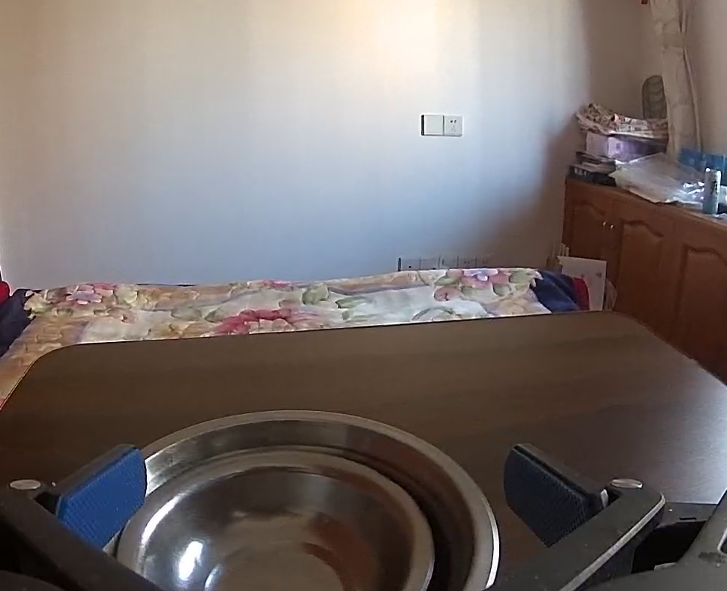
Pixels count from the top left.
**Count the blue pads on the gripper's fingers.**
Two

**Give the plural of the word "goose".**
Geese

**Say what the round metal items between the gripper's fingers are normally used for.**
Holding or mixing food

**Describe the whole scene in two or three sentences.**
Shiny metal bowls sit nested on a dark brown table, between the two blue-padded fingers of a gripper. Behind the table is a bed with a flowery cover against a plain pale wall. On the right, a wooden cabinet has a pile of assorted things on top, next to a curtain.

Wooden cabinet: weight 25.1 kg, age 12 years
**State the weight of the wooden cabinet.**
25.1 kg

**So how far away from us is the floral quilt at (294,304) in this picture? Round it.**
The camera is 5 feet from the floral quilt at (294,304).

